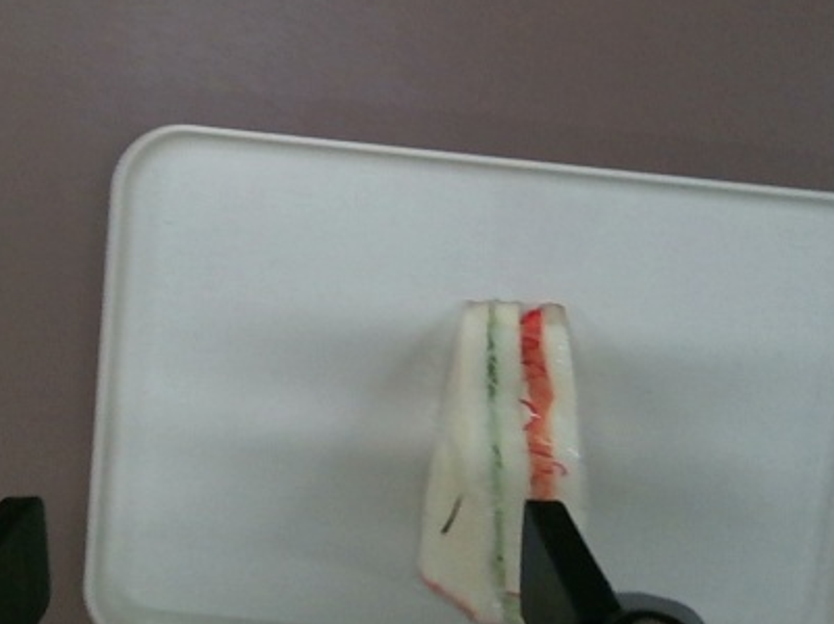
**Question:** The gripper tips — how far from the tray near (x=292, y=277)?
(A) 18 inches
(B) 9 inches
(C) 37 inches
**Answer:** B

